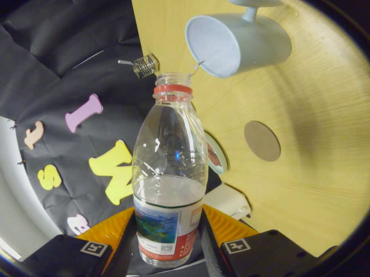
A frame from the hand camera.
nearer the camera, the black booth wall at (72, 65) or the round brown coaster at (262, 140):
The round brown coaster
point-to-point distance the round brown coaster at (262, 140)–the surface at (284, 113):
13.7 centimeters
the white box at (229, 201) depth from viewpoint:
50.4 centimeters
